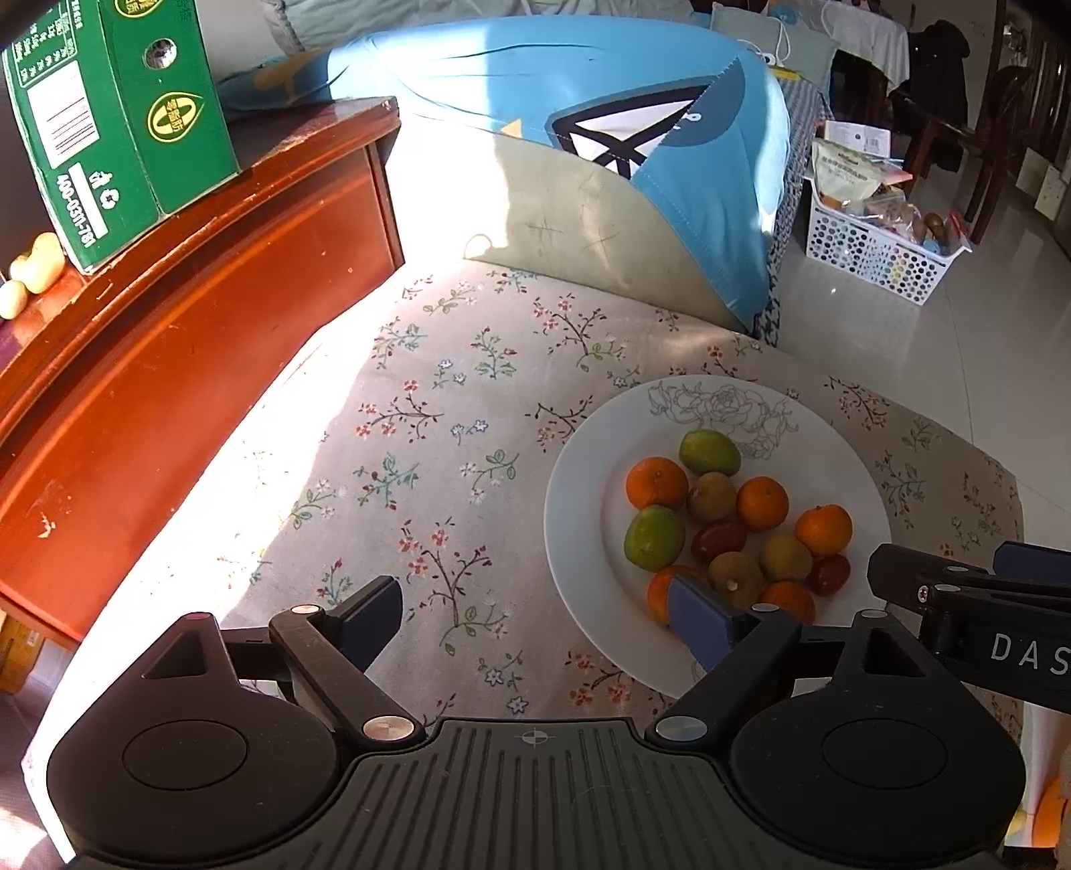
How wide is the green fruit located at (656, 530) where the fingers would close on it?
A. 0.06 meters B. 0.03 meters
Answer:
B
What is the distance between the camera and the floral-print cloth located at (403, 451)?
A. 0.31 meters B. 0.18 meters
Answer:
A
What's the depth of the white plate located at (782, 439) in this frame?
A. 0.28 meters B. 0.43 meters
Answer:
A
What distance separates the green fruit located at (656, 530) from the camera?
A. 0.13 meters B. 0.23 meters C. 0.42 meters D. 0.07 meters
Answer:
B
